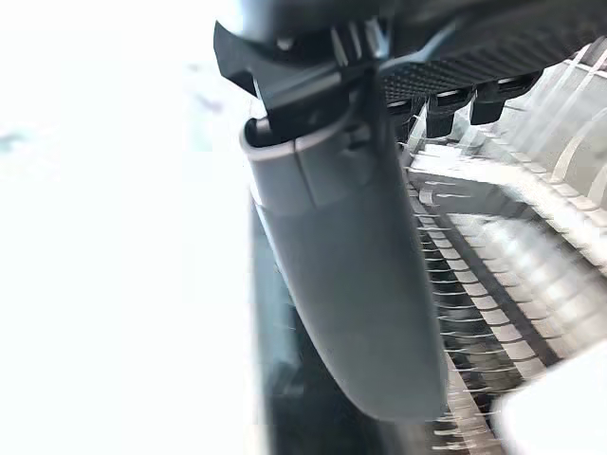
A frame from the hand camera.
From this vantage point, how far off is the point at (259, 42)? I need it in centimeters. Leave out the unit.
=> 4.8
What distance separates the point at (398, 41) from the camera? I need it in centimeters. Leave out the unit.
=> 4.8
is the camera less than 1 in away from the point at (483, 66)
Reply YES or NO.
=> NO
